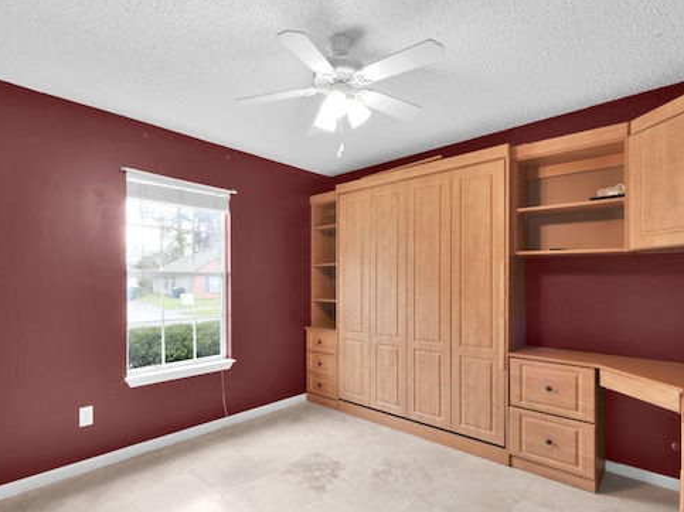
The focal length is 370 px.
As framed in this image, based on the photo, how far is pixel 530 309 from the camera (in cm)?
326

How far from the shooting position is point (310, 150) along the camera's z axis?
3.70 metres

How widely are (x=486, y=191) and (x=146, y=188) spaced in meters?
2.72

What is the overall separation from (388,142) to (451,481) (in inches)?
112

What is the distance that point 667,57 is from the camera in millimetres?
2402

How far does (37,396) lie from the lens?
2215 millimetres

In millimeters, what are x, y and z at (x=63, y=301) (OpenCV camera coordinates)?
(-1985, 327, 2373)

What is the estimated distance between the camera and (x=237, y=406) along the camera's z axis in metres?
3.44

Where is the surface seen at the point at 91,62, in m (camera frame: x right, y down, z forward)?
(-1.49, -1.14, 2.06)

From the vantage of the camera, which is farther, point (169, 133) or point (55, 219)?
point (169, 133)

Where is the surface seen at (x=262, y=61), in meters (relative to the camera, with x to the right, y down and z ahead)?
(-0.47, -1.12, 2.13)

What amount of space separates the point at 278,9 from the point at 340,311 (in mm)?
2801

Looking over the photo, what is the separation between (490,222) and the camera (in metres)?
3.02

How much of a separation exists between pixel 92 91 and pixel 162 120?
1.84 feet

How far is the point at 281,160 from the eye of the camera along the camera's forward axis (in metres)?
3.98

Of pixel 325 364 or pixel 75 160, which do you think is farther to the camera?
pixel 325 364

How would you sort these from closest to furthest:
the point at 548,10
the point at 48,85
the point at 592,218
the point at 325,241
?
1. the point at 548,10
2. the point at 48,85
3. the point at 592,218
4. the point at 325,241

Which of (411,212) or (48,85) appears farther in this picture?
(411,212)

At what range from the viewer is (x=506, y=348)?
2.89 m

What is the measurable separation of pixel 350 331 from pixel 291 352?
0.76 metres

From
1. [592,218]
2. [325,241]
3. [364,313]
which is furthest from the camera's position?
[325,241]

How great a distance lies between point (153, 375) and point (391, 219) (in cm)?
251

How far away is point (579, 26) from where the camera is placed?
205 cm
